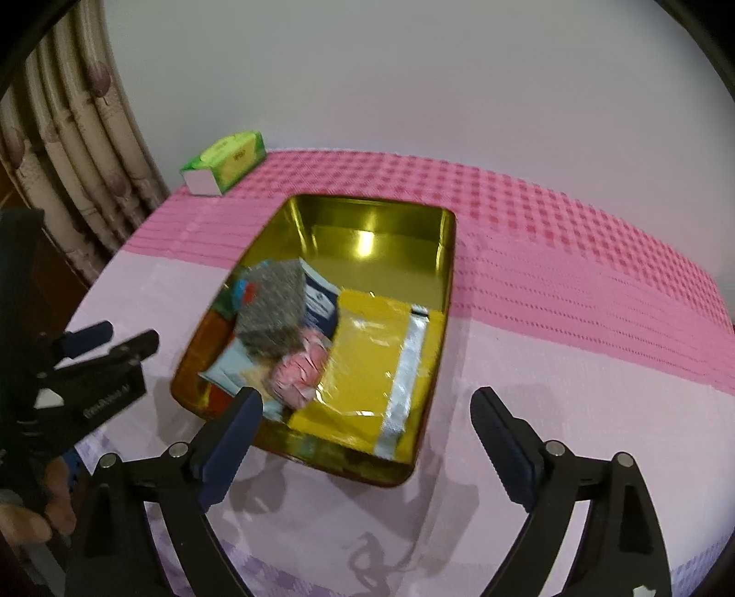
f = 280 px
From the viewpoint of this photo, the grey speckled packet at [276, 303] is 6.1 inches away.
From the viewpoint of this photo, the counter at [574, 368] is 7.8 inches away.
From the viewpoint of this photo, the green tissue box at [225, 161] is 14.4 inches away.
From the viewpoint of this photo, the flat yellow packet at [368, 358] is 6.3 inches away.
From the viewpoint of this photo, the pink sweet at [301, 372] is 6.2 inches away.
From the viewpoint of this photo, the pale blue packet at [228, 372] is 6.3 inches away.
